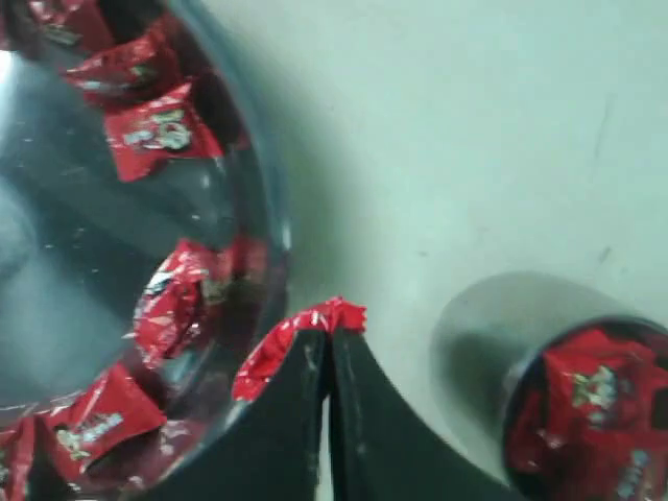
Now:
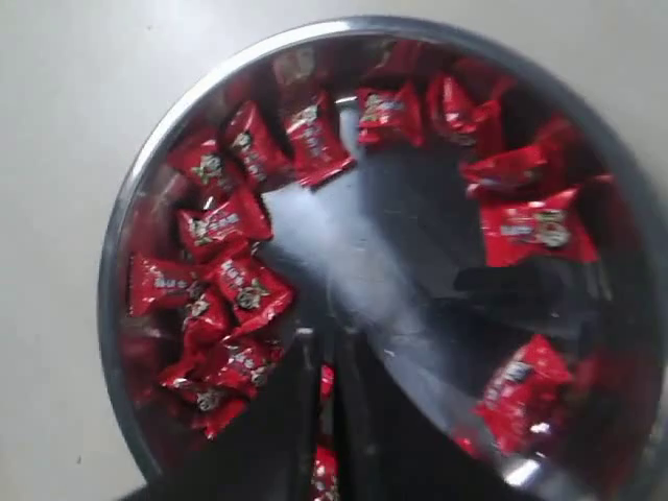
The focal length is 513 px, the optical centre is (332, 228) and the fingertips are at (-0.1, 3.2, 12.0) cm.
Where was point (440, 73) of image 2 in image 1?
out of view
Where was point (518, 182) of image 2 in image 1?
[128, 81]
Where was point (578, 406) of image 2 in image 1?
[226, 292]
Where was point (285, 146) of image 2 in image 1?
out of view
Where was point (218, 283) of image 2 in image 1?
out of view
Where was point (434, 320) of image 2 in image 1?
[71, 254]
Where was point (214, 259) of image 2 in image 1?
out of view
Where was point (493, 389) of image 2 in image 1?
[138, 308]
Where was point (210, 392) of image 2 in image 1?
out of view
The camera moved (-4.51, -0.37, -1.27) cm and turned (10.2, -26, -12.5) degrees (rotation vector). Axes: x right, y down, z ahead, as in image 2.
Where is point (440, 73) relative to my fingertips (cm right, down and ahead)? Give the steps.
Same point in image 1: out of view, so can't triangulate
Depth: about 21.4 cm
Right of the camera = (x - centre x) * depth / focal length = (440 - 332) * 21.4 / 513 = 4.5 cm
Down from the camera = (y - centre y) * depth / focal length = (73 - 228) * 21.4 / 513 = -6.5 cm
Offset = (right, down, depth) - fingertips = (4.5, -6.5, 21.4) - (-0.1, 3.2, 12.0) = (4.6, -9.7, 9.4) cm
Between the fingers? no
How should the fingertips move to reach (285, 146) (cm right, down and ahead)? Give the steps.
Same point in image 1: out of view, so can't triangulate
Depth: about 24.6 cm
Right of the camera = (x - centre x) * depth / focal length = (285 - 332) * 24.6 / 513 = -2.3 cm
Down from the camera = (y - centre y) * depth / focal length = (146 - 228) * 24.6 / 513 = -3.9 cm
Offset = (right, down, depth) - fingertips = (-2.3, -3.9, 24.6) - (-0.1, 3.2, 12.0) = (-2.2, -7.1, 12.6) cm
Between the fingers? no
